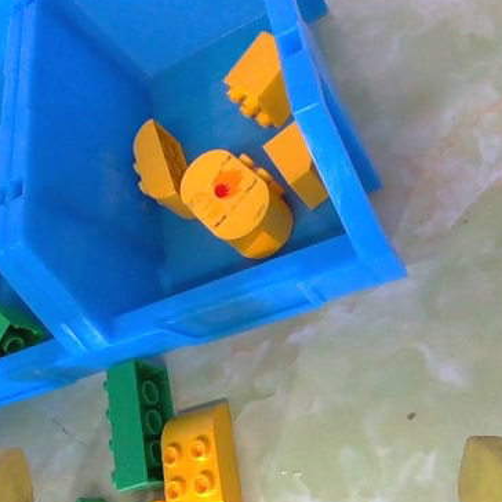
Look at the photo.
Can u tell how long the green brick at pixel column 137, row 421 is -> 6.4 cm
Could a parallel gripper set to 1.8 cm close around the green brick at pixel column 137, row 421? (Y/N) -> N
Please report the distance between the lens and the yellow rounded brick at pixel column 203, row 472. -> 25.4 cm
